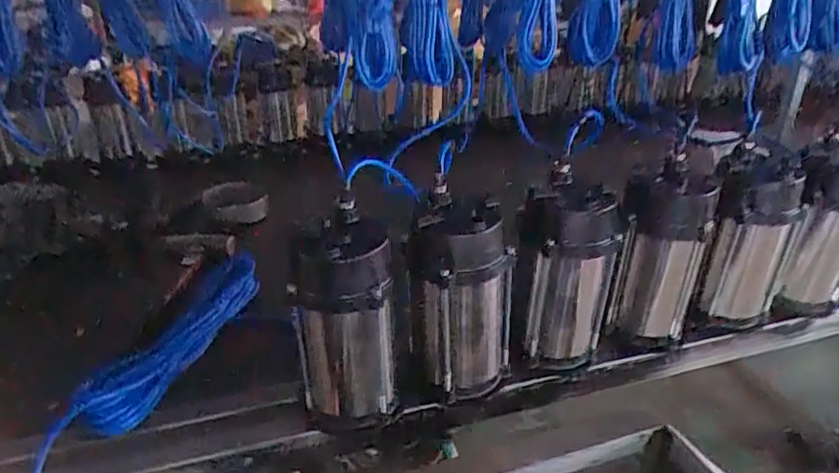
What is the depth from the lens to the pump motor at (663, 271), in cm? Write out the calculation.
Opposite edges: (673, 182), (649, 344)
Physical size parallel to the image plane ≈ 23.5 cm
Size in pixels = sqrt((673 - 649)^2 + (344 - 182)^2) = 164 px
Focal length ≈ 590 px
Distance from the camera = focal length * physical size / size in pixels = 590 * 23.5 / 164 = 84.5 cm
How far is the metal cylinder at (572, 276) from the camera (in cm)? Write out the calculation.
Opposite edges: (568, 190), (567, 369)
Physical size parallel to the image plane ≈ 24.5 cm
Size in pixels = sqrt((568 - 567)^2 + (369 - 190)^2) = 179 px
Distance from the camera = focal length * physical size / size in pixels = 590 * 24.5 / 179 = 80.8 cm
